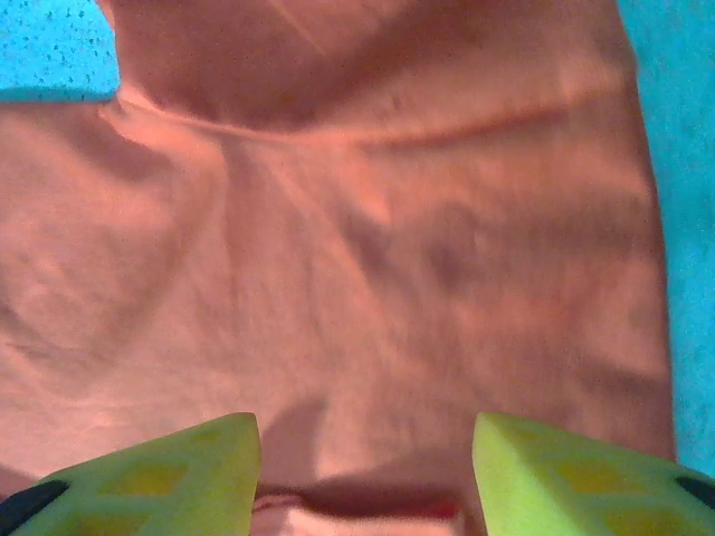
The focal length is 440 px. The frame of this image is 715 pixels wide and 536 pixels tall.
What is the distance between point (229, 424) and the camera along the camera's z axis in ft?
0.272

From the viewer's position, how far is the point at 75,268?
218 millimetres

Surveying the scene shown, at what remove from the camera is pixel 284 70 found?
160 mm

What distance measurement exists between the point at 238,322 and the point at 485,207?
0.112 m

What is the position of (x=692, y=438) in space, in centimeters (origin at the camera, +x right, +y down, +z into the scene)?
(10.4, 5.2, 13.5)

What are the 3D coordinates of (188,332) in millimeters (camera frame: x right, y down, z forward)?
(-78, 27, 199)

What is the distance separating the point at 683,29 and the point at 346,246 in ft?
0.387

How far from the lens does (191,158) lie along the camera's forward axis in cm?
18.1

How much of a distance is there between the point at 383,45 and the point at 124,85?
0.358ft

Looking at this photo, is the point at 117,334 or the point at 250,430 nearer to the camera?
the point at 250,430

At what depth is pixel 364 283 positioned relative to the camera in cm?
16.5

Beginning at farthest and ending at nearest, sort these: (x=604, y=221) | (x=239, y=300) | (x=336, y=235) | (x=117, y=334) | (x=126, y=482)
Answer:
1. (x=117, y=334)
2. (x=239, y=300)
3. (x=336, y=235)
4. (x=604, y=221)
5. (x=126, y=482)

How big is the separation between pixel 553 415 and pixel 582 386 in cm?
1.4

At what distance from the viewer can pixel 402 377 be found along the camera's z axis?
166 mm

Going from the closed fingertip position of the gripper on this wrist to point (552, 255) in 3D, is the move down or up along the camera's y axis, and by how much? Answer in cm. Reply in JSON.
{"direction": "up", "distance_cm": 4.0}

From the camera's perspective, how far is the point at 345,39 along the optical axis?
150 mm

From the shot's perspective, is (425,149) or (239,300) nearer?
(425,149)

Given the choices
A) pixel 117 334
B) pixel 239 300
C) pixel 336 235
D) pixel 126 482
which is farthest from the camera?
pixel 117 334

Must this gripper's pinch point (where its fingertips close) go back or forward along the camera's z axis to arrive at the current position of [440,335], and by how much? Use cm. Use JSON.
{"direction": "forward", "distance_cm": 6.4}

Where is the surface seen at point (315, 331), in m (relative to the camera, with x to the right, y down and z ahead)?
(-0.017, 0.024, 0.176)

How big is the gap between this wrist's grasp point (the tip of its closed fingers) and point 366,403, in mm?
82

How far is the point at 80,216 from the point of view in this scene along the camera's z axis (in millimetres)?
210

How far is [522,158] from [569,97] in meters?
0.021

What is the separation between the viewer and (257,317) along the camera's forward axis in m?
0.184

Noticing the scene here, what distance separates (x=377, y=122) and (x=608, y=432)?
0.428 feet

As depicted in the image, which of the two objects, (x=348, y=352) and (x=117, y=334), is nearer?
(x=348, y=352)

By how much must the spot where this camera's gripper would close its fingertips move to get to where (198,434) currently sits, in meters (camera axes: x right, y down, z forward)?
(-0.031, -0.005, -0.013)
